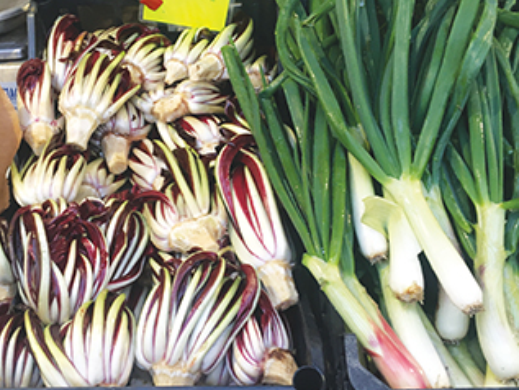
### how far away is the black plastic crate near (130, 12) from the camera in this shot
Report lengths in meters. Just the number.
0.913

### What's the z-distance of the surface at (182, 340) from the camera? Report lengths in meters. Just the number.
0.613

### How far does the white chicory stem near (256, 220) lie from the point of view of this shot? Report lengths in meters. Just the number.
0.675

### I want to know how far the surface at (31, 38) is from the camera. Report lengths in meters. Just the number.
0.836

